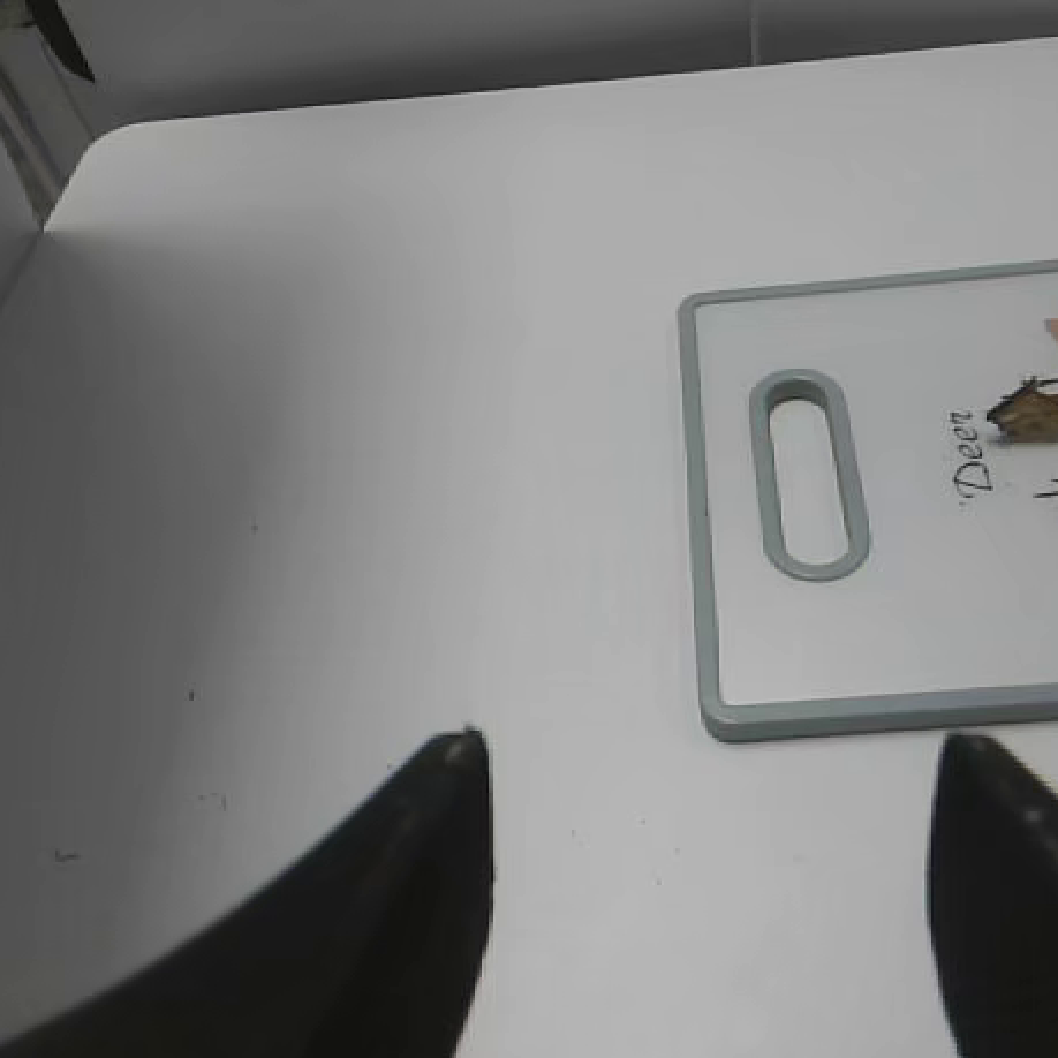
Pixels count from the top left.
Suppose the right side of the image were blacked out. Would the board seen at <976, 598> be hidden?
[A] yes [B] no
A

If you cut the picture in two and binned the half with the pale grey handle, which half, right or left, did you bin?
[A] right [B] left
A

